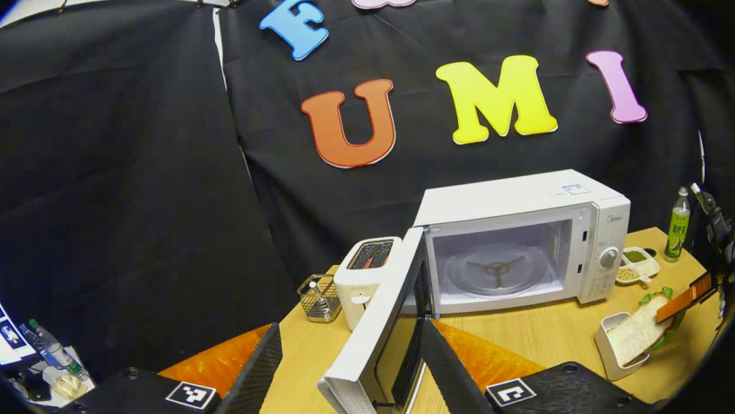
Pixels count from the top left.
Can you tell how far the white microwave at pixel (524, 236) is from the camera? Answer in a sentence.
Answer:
The distance between the lens and the white microwave at pixel (524, 236) is 24.0 inches.
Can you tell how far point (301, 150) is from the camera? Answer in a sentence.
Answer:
The distance between the lens and point (301, 150) is 34.4 inches.
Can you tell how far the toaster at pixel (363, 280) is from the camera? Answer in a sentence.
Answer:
The distance between the lens and the toaster at pixel (363, 280) is 19.0 inches.
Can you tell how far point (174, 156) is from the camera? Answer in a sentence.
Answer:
The distance between the lens and point (174, 156) is 26.5 inches.
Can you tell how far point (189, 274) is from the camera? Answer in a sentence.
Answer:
The distance between the lens and point (189, 274) is 27.3 inches.
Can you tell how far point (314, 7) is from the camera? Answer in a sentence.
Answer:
The distance between the lens and point (314, 7) is 29.0 inches.
